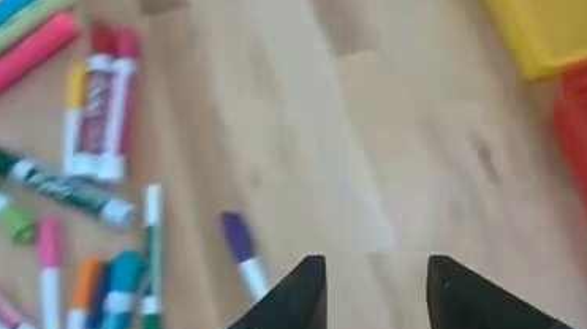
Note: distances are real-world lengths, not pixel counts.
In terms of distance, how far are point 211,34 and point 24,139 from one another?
6.39 inches

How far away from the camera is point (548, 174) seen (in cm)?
35.3

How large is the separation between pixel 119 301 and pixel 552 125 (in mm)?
326

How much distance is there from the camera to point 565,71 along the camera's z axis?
0.315 metres

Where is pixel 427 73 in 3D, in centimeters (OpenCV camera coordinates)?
(10.2, -6.8, 38.4)

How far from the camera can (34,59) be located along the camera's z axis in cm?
41.1

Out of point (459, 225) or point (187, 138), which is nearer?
point (459, 225)

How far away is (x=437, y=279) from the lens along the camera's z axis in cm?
9.5

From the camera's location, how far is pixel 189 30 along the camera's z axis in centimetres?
41.4

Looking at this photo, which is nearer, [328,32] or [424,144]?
[424,144]

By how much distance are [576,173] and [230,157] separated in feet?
0.806

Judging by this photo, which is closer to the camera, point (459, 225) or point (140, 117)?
point (459, 225)

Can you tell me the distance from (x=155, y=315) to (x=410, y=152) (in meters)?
0.209

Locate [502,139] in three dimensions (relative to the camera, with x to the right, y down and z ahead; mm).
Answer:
(152, -18, 364)

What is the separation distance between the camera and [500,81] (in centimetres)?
37.6

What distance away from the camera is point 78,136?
382 mm

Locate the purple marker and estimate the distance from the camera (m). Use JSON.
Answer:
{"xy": [241, 252], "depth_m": 0.350}

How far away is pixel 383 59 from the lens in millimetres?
391
